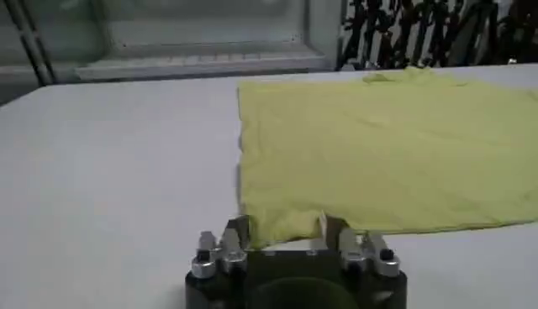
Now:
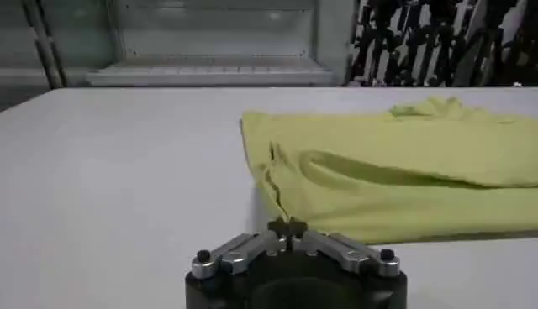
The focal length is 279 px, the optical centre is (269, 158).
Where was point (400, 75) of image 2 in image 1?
[394, 57]
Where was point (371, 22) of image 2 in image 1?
[362, 2]
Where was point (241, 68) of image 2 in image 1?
[232, 56]
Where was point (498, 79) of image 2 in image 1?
[492, 56]
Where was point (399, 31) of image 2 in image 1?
[391, 10]
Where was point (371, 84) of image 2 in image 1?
[364, 67]
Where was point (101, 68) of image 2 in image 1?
[90, 62]
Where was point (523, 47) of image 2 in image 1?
[518, 21]
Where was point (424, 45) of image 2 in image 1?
[417, 24]
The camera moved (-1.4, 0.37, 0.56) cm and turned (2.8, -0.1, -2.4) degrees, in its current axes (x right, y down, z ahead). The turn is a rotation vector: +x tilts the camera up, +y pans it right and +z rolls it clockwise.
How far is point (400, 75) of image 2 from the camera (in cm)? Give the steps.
In image 1: (394, 57)
Lens distortion: small
Corrected for the turn = (394, 57) rotated by (-2.8, 0.1, 2.4) degrees = (396, 77)
Shift in x = 396 − 400 = -4 px, too small to triangulate
Depth by eye ≈ 122.7 cm
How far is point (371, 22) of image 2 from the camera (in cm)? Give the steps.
In image 1: (362, 2)
Lens distortion: small
Corrected for the turn = (362, 2) rotated by (-2.8, 0.1, 2.4) degrees = (366, 23)
Shift in x = 366 − 371 = -5 px, too small to triangulate
Depth by eye ≈ 119.9 cm
